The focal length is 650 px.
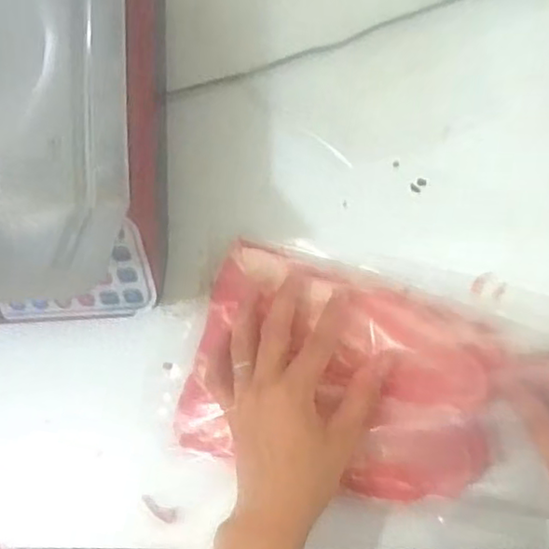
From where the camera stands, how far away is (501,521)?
44.9cm

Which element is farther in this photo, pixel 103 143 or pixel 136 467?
pixel 136 467

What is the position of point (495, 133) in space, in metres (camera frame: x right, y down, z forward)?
(0.175, -0.111, 0.516)

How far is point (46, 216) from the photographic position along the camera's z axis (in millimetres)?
452

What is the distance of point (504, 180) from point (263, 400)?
0.26 metres

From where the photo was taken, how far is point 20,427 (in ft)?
1.82

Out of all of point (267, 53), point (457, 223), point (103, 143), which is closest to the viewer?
point (103, 143)

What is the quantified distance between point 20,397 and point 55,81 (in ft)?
0.87

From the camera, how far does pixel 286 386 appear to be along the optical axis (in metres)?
0.43

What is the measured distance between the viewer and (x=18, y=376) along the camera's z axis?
56.1 cm

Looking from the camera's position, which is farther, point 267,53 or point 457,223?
point 267,53

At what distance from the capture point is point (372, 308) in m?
0.48

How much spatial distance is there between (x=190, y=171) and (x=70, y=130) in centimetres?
10.8

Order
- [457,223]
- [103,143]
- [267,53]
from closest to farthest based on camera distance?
1. [103,143]
2. [457,223]
3. [267,53]

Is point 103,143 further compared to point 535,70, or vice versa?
point 535,70

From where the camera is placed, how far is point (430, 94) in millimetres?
532

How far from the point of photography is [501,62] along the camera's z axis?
0.52m

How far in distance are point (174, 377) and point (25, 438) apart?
14.5 cm

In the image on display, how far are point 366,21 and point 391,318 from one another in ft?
0.86

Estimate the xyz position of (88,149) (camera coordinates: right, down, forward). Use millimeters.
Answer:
(-127, -85, 456)

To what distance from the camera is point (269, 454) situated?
41.9cm

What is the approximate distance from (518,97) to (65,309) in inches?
15.47

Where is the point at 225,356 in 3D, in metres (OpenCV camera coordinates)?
(-0.037, 0.062, 0.483)
